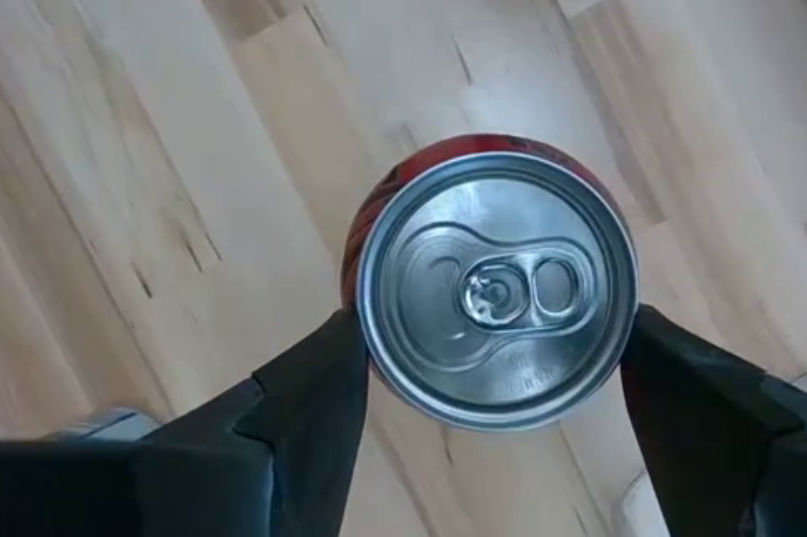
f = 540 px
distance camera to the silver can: 10.0 cm
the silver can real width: 5.1 cm
